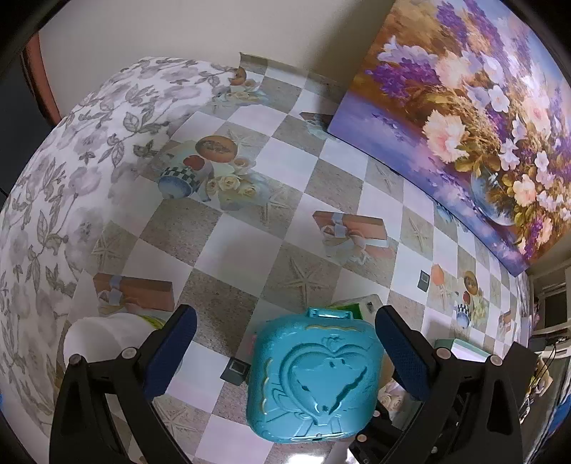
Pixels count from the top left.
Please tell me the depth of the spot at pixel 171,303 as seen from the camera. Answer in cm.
17.4
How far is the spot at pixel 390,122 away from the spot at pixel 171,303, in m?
0.335
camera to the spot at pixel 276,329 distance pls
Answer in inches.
4.3
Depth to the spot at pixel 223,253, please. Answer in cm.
19.9
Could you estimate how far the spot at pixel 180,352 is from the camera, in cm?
8.5
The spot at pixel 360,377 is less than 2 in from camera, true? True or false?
False.
